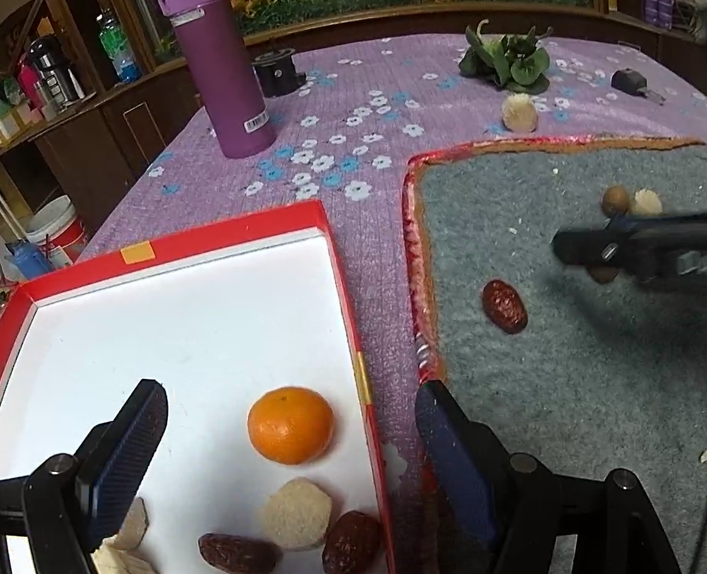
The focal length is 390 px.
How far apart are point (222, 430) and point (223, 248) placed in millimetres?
130

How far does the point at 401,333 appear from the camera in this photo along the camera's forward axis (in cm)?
20.5

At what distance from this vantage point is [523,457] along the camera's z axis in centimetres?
7.6

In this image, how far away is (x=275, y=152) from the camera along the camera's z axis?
1.256ft

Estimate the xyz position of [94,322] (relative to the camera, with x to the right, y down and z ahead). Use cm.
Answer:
(-17.9, 2.6, 22.8)

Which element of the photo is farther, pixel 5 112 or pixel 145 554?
pixel 5 112

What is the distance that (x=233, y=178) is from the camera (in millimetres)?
365

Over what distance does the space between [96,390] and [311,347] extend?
132 millimetres

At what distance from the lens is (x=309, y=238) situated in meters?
0.26

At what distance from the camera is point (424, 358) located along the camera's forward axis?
0.19 metres

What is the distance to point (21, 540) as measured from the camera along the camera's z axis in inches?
4.62

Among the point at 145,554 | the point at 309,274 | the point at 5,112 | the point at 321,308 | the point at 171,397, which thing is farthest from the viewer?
the point at 5,112

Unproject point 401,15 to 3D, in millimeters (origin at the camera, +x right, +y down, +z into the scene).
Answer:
(202, -920, 1098)

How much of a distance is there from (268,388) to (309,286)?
69mm

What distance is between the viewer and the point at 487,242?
9.36 inches

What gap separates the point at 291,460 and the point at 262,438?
0.01m

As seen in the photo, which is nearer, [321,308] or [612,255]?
[612,255]

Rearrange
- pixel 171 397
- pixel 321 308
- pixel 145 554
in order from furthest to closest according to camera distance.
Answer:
1. pixel 321 308
2. pixel 171 397
3. pixel 145 554

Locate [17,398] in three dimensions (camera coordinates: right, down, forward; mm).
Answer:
(-224, 80, 185)

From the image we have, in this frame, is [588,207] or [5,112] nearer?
[588,207]

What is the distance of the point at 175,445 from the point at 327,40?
1.37m

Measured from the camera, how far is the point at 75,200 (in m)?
1.40

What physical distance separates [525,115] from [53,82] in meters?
1.86
